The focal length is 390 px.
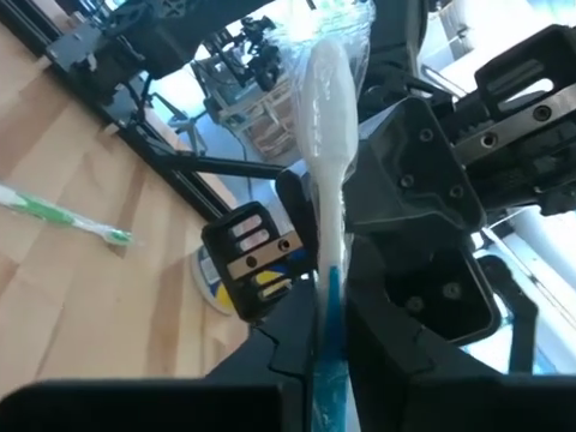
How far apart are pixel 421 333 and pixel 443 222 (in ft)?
0.27

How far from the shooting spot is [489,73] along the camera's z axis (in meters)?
0.16

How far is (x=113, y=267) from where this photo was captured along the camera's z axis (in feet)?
1.30

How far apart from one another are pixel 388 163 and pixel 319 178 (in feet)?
0.21

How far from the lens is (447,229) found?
14.8cm

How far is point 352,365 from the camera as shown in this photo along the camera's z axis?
0.09m

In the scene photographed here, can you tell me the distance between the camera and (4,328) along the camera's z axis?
26.6cm

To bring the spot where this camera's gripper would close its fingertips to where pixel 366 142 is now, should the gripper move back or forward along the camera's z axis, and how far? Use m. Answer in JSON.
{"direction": "forward", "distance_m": 0.019}

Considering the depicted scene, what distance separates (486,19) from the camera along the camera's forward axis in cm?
372.7

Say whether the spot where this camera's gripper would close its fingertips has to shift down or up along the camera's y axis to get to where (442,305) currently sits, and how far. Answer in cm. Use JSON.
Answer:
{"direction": "down", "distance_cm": 2.2}

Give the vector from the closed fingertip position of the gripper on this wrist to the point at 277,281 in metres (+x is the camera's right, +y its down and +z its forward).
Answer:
(-0.017, 0.014, 0.093)

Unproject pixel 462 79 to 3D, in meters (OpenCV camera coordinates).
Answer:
(1.827, -1.425, 4.028)

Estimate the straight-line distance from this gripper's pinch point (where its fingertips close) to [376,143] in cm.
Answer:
5.5

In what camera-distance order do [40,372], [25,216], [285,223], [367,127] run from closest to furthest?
[367,127], [285,223], [40,372], [25,216]

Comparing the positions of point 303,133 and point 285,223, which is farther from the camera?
point 285,223

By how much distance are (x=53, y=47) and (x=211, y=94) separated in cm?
239.2

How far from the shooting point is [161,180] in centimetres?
59.6

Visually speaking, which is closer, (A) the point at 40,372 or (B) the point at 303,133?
(B) the point at 303,133

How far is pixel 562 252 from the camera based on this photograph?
3.99 meters

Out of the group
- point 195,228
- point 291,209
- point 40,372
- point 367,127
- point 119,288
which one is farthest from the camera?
point 195,228

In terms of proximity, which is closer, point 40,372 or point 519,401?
point 519,401

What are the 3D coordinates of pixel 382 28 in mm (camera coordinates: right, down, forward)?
(73, -146, 300)

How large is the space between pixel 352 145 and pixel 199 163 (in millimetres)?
545

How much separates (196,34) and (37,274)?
33.7cm

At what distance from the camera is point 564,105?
0.476 ft

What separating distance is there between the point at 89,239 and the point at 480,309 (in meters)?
0.36

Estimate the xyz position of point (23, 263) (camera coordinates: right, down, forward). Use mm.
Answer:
(-209, 38, 308)
